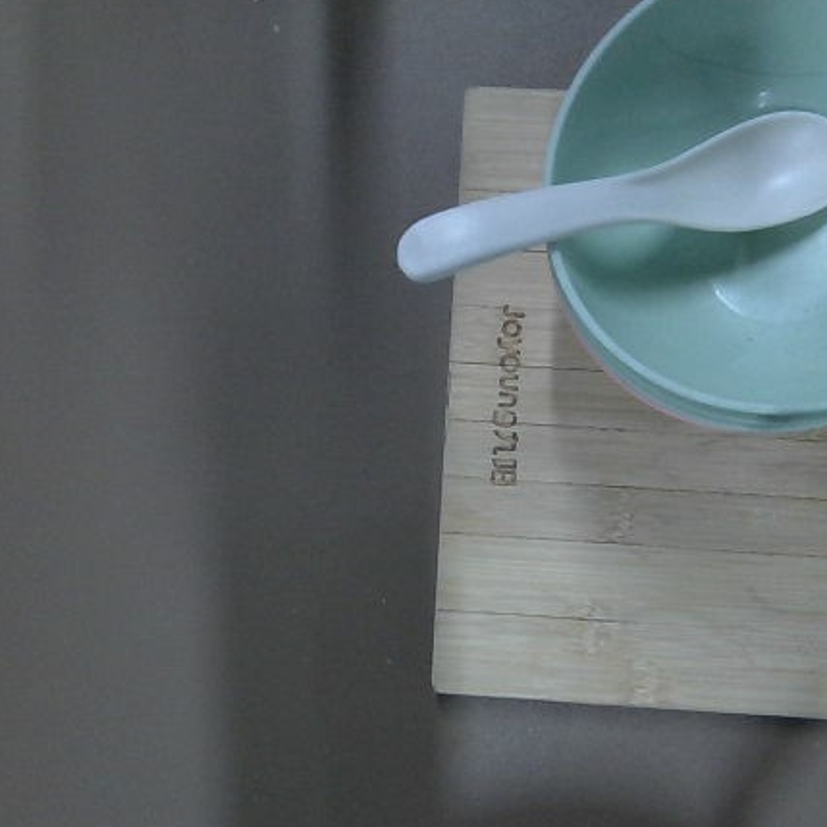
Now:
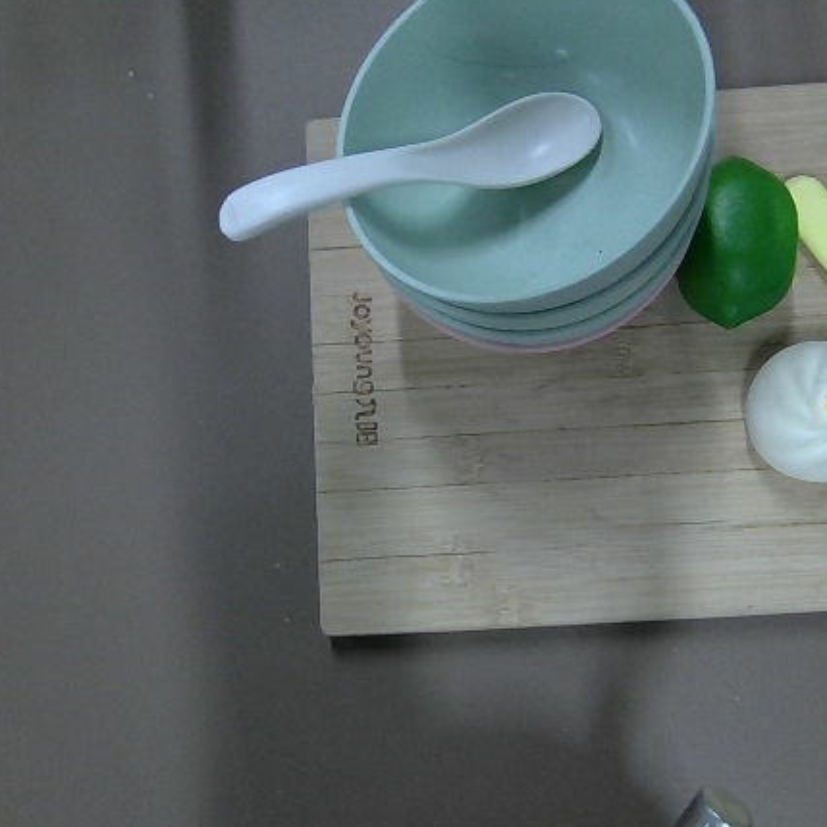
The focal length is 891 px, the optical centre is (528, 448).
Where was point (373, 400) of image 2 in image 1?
[514, 433]
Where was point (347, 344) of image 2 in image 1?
[492, 365]
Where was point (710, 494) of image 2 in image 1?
out of view
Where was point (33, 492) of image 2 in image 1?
[115, 488]
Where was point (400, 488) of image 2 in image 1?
[535, 539]
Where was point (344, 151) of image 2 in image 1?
[552, 176]
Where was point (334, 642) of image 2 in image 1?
[442, 700]
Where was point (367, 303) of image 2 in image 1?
[519, 319]
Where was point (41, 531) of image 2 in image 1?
[121, 533]
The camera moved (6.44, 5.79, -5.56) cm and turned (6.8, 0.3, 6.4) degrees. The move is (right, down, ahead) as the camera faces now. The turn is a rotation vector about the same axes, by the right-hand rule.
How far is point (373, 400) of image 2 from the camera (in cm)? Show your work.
Match in image 1: (514, 433)
Lens distortion: small
Corrected for the turn = (514, 433) rotated by (-6.8, -0.3, -6.4) degrees = (514, 541)
Disparity in x = 514 − 373 = 141 px
Pixels from centre = 514 − 528 = -14 px
Depth = (focal length × move right − pixels from centre × move ahead) ÷ disparity = (891 × 6.44 − (-14) × (-5.56)) ÷ 141 = (5738.04 − 77.84) ÷ 141 = 5660.2 ÷ 141 = 40.1 cm
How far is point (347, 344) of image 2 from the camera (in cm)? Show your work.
Match in image 1: (492, 365)
Lens distortion: small
Corrected for the turn = (492, 365) rotated by (-6.8, -0.3, -6.4) degrees = (484, 476)
Disparity in x = 484 − 347 = 137 px
Pixels from centre = 484 − 528 = -44 px
Depth = (focal length × move right − pixels from centre × move ahead) ÷ disparity = (891 × 6.44 − (-44) × (-5.56)) ÷ 137 = (5738.04 − 244.64) ÷ 137 = 5493.4 ÷ 137 = 40.1 cm
